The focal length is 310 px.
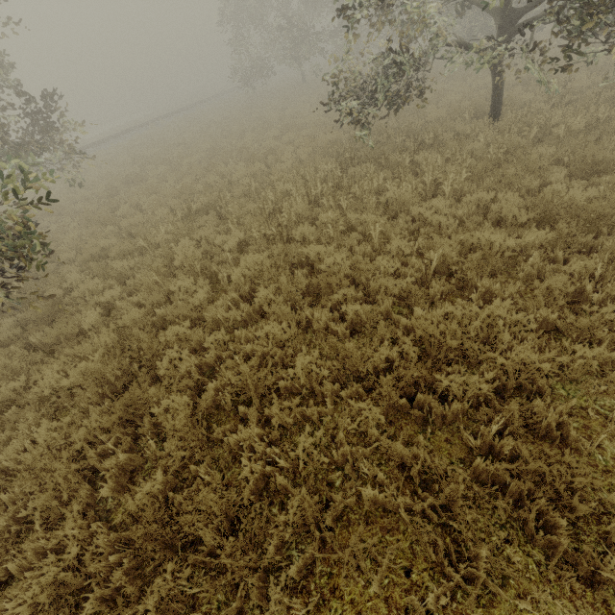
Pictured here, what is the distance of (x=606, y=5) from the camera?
5320mm

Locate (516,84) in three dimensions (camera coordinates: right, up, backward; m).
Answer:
(8.93, 9.54, -13.13)

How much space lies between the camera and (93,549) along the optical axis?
10.4 ft

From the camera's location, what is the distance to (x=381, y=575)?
2.62 m

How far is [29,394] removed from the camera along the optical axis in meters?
5.03

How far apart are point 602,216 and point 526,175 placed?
67.1 inches

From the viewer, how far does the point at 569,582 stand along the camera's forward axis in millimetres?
2447

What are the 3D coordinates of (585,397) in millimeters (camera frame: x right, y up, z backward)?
(3124, -1009, -3453)

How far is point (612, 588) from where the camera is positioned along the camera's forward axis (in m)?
2.38

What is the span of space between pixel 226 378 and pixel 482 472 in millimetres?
3292

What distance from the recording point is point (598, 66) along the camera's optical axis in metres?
11.4

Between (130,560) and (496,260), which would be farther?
(496,260)

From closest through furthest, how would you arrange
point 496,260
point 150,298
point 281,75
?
point 496,260 → point 150,298 → point 281,75

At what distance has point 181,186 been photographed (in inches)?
434

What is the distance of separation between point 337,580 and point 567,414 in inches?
107

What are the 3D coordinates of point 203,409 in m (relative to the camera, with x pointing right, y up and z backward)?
(-1.34, -1.32, -3.96)

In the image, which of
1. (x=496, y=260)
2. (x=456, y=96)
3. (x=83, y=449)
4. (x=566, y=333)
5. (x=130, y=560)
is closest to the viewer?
(x=130, y=560)

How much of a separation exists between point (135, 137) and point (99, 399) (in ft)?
102

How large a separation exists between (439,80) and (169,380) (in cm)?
2065

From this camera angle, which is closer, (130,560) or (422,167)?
(130,560)

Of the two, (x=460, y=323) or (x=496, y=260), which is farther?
(x=496, y=260)

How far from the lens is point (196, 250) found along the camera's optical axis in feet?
22.5

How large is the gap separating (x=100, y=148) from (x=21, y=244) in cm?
2854
